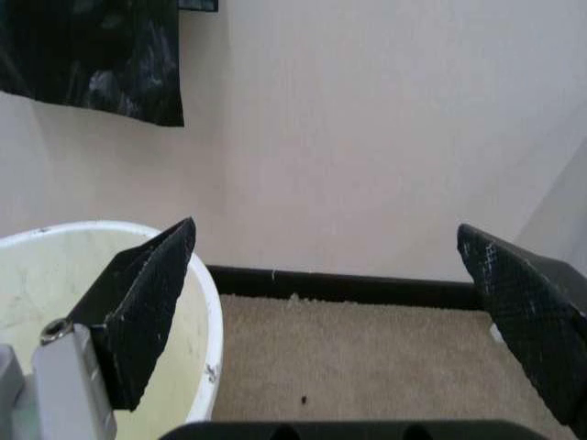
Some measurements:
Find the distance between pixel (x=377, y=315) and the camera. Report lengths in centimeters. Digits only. 61.2
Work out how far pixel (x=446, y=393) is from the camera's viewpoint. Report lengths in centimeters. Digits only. 49.7
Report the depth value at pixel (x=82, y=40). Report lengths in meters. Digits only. 0.394
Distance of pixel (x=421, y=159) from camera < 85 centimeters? Yes.
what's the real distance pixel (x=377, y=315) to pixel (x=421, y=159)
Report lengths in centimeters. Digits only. 24.9
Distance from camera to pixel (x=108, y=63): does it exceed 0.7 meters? No.
